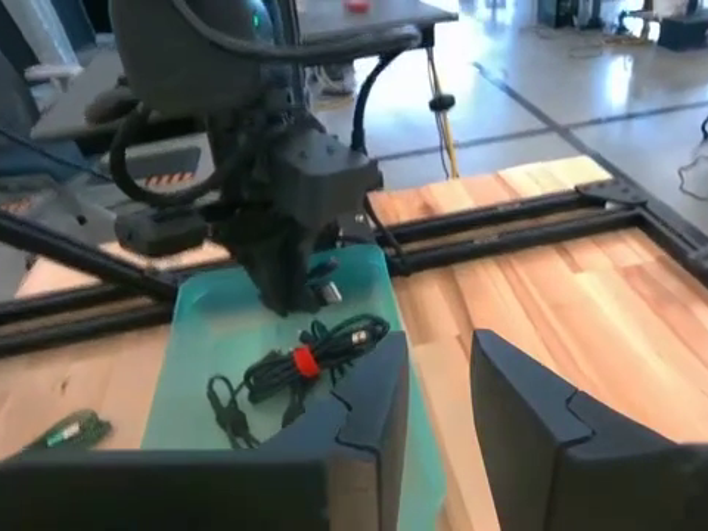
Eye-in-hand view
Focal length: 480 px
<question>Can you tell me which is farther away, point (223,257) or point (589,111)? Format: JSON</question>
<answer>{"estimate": "point (589,111)"}</answer>
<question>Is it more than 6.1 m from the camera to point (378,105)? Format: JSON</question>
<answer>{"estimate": false}</answer>
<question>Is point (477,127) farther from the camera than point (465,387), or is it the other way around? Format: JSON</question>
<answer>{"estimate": "point (477,127)"}</answer>
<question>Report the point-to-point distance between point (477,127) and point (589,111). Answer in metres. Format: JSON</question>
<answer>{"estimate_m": 0.70}</answer>
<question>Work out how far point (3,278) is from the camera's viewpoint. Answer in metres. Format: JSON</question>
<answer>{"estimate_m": 2.19}</answer>
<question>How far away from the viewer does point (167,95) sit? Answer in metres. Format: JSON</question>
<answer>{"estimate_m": 0.22}</answer>
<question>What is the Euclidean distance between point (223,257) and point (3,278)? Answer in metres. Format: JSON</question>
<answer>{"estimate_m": 2.10}</answer>
